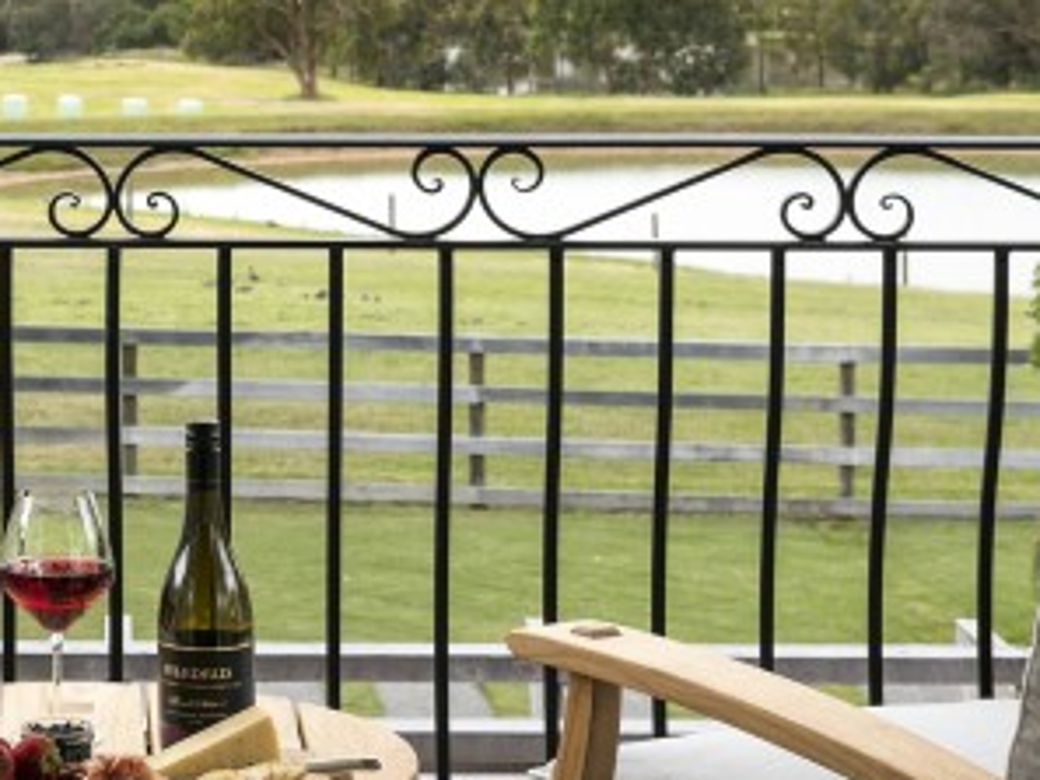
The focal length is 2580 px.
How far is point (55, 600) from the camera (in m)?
2.084
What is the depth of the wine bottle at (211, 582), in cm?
208.8
